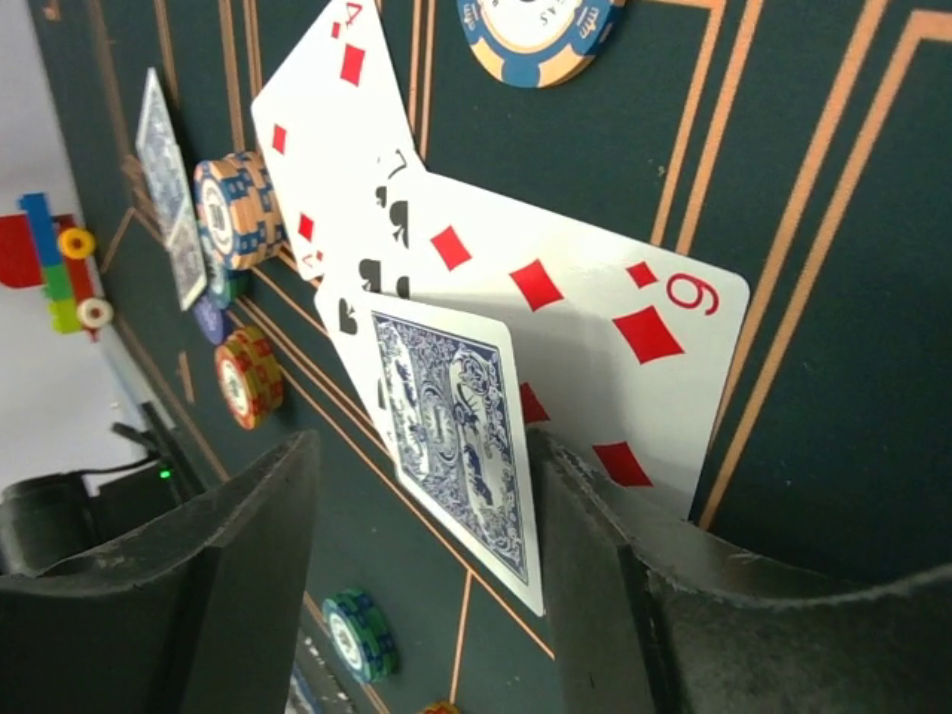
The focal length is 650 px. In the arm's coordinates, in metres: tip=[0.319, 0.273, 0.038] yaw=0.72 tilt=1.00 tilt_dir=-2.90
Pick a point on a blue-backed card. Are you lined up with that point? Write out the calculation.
Blue-backed card: at (446, 350)
Spot straight below the gripper: (471, 458)
Offset right in the picture ≈ -0.007 m
Offset up in the picture ≈ 0.026 m
Picture right, in the arm's axes = (cos(yaw), sin(yaw)) = (cos(0.72), sin(0.72)) = (0.752, 0.659)
Picture up, in the arm's axes = (-sin(yaw), cos(yaw)) = (-0.659, 0.752)
Move = offset right × picture right + offset up × picture up = -0.007 × (0.752, 0.659) + 0.026 × (-0.659, 0.752) = (-0.022, 0.015) m
Target = tip + move = (0.319, 0.273) + (-0.022, 0.015) = (0.297, 0.288) m
Length of the move = √((-0.022)² + 0.015²) = 0.027 m
Lined up (within 0.02 m)? 0.027 ≥ 0.02, so no
